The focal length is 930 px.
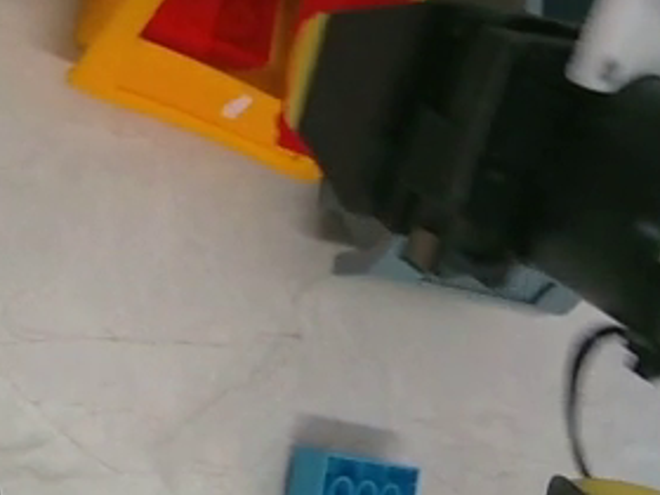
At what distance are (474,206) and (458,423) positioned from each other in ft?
1.006

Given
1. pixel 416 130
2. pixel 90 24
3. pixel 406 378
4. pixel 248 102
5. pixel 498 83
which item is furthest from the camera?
pixel 406 378

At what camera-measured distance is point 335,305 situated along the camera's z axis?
442 mm

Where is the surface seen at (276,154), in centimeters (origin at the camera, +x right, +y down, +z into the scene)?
(-2.2, -3.8, 37.4)

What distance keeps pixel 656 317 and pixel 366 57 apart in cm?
9.5

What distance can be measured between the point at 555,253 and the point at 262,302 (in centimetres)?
20.7

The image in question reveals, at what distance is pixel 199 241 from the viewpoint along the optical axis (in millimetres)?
387

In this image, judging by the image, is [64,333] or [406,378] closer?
[64,333]

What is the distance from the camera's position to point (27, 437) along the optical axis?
333 mm

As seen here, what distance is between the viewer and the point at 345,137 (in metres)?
0.247

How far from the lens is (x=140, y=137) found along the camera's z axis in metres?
0.367

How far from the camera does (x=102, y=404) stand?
1.163ft

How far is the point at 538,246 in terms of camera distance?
0.227 m

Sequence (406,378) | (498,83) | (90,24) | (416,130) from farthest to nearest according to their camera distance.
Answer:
(406,378)
(90,24)
(416,130)
(498,83)

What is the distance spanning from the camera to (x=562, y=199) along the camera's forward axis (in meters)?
0.218

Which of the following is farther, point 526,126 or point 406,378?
point 406,378

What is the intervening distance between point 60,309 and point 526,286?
0.748 feet

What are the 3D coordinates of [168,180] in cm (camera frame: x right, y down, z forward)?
(-6.6, -2.8, 37.6)

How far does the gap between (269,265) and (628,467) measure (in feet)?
1.101

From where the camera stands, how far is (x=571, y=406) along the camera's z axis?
1.840 feet

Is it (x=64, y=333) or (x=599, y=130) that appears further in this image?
(x=64, y=333)

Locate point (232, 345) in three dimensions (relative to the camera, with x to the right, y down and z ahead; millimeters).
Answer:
(-42, 41, 399)

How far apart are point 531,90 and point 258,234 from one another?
214mm
